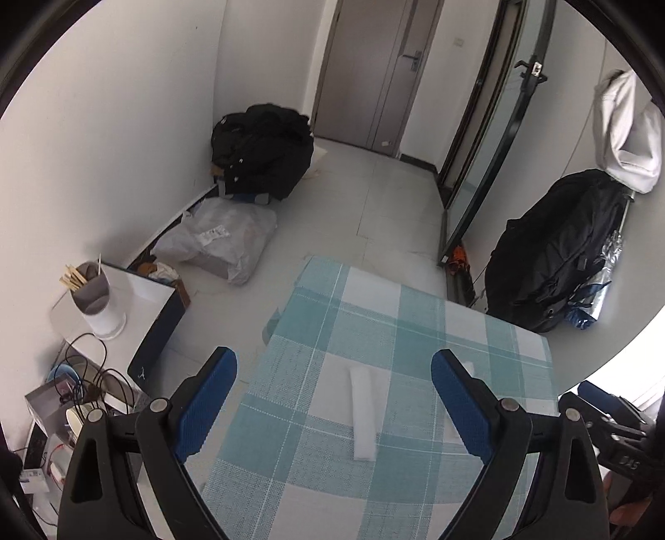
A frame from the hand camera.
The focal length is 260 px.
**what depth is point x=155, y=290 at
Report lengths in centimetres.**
Close to 54.8 cm.

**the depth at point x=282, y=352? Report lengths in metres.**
Somewhere near 0.252 m.

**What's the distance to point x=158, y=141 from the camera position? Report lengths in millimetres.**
614 mm from the camera.

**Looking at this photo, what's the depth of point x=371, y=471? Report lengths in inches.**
It's 7.3 in away.

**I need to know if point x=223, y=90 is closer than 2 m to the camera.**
Yes

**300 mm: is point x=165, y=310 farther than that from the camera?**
Yes

